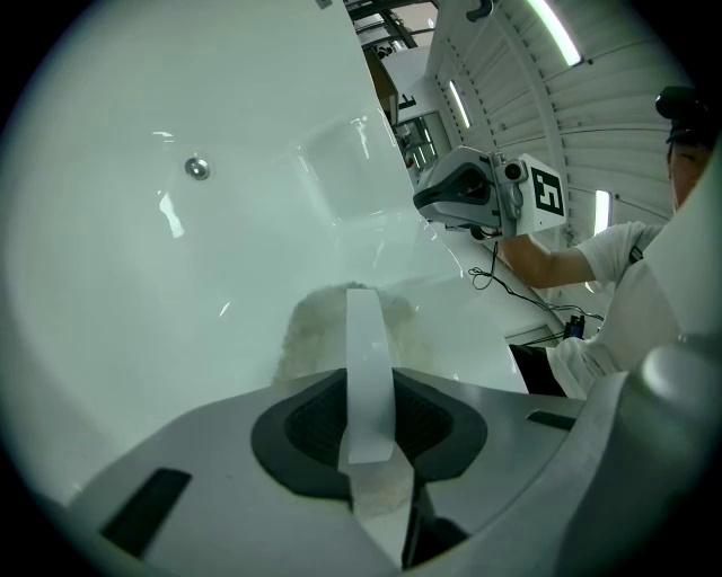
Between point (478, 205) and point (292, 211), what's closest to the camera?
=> Point (478, 205)
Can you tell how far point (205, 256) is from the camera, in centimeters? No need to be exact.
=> About 27 centimetres
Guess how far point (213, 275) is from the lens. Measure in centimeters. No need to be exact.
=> About 28 centimetres
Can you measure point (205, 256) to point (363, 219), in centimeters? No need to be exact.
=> About 67 centimetres
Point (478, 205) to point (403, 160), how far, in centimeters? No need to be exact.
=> About 78 centimetres
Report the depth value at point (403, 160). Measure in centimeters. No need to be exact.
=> About 71 centimetres
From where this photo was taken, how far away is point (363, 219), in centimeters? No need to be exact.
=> About 80 centimetres
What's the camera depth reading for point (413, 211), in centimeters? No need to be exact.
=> About 80 centimetres
